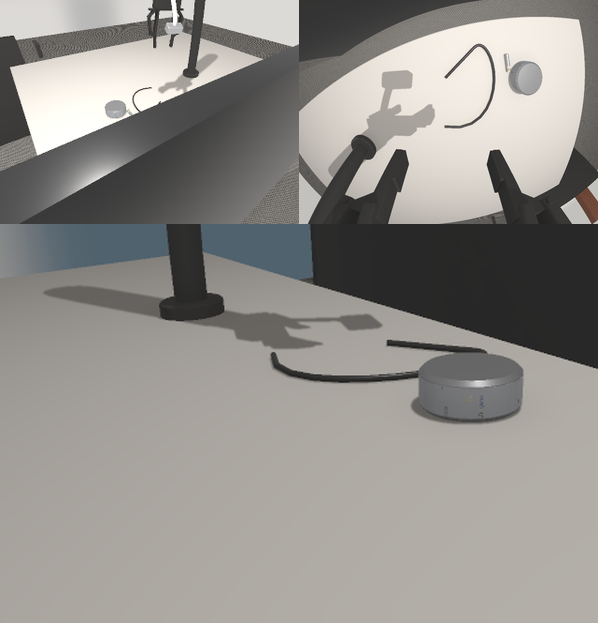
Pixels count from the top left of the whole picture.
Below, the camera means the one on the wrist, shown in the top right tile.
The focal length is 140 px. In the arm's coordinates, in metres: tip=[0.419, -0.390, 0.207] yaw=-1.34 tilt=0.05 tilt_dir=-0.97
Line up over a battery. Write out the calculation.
Battery: pixel (507, 62)
Spot straight below the gripper: (443, 85)
Gap right in the picture ≈ 0.151 m
Gap up in the picture ≈ 0.061 m
Picture right, in the arm's axes = (cos(yaw), sin(yaw)) = (cos(-1.34), sin(-1.34)) = (0.229, -0.973)
Picture up, in the arm's axes = (-sin(yaw), cos(yaw)) = (0.973, 0.229)
Move = gap right × picture right + gap up × picture up = 0.151 × (0.229, -0.973) + 0.061 × (0.973, 0.229) = (0.094, -0.133) m
New position = tip + move = (0.419, -0.390) + (0.094, -0.133) = (0.513, -0.523) m
Distance to move = √(0.094² + (-0.133)²) = 0.163 m
Lined up already (within 0.02 m)? 0.163 ≥ 0.02, so no
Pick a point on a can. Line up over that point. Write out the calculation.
Can: pixel (526, 77)
Spot straight below the gripper: (443, 85)
Gap right in the picture ≈ 0.196 m
Gap up in the picture ≈ 0.032 m
Picture right, in the arm's axes = (cos(yaw), sin(yaw)) = (cos(-1.34), sin(-1.34)) = (0.229, -0.973)
Picture up, in the arm's axes = (-sin(yaw), cos(yaw)) = (0.973, 0.229)
Move = gap right × picture right + gap up × picture up = 0.196 × (0.229, -0.973) + 0.032 × (0.973, 0.229) = (0.076, -0.183) m
New position = tip + move = (0.419, -0.390) + (0.076, -0.183) = (0.495, -0.573) m
Distance to move = √(0.076² + (-0.183)²) = 0.198 m
Lined up already (within 0.02 m)? 0.198 ≥ 0.02, so no
